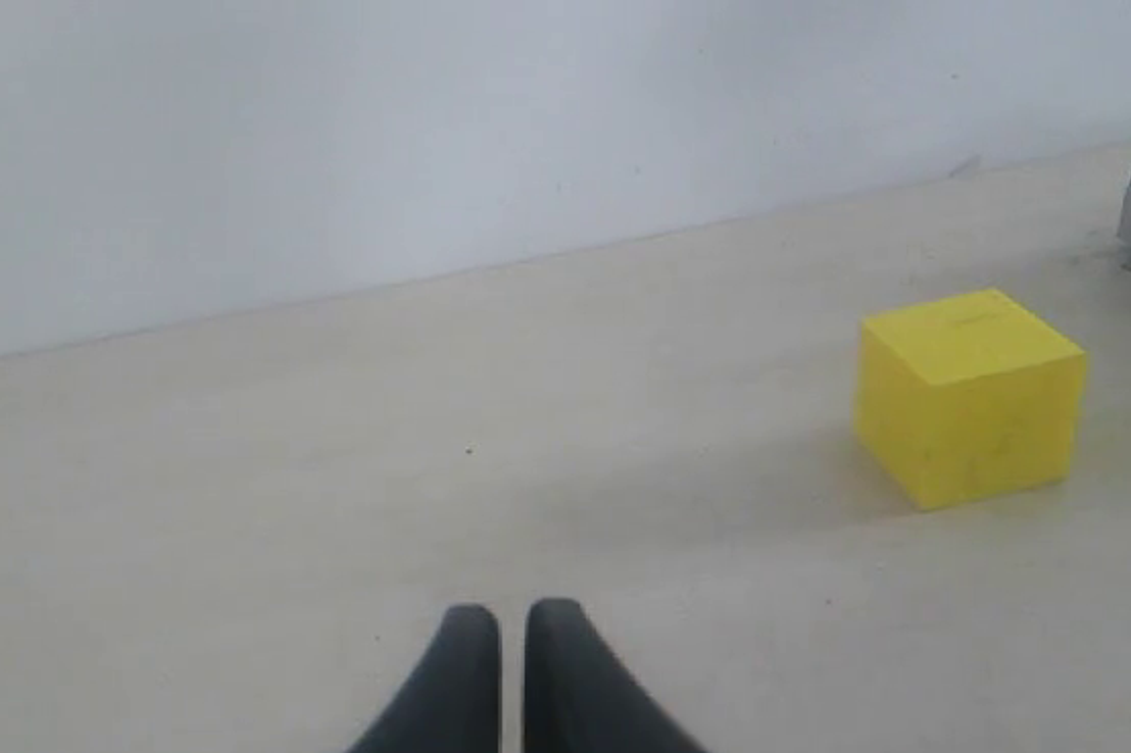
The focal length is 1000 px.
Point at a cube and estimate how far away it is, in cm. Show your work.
Location: (968, 394)
Endpoints: (855, 422), (1086, 372)
Size in the image = √((1086 − 855)² + (422 − 372)²) = 236 px
True size ≈ 9.1 cm
Distance from the camera = focal length × true size ÷ size in the image = 1000 × 9.1 ÷ 236 = 38.6 cm
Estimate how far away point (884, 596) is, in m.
0.358
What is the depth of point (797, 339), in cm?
52.2
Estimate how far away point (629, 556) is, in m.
0.395
